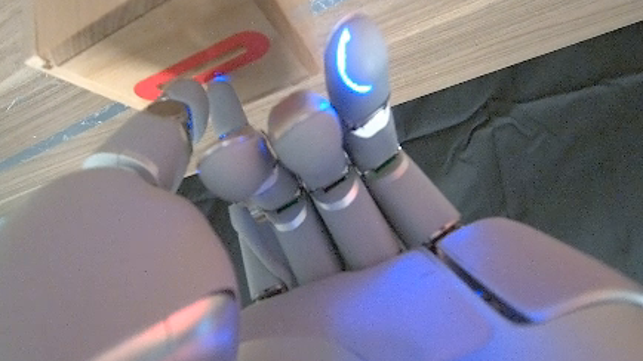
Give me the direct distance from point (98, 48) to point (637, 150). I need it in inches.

roughly 21.0 in

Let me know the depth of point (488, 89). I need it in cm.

46.7 cm.

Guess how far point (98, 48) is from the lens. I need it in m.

Maybe 0.111 m.

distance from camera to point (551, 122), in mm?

443 mm or so.

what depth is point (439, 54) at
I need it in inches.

I'd estimate 15.0 in.

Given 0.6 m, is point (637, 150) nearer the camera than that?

yes

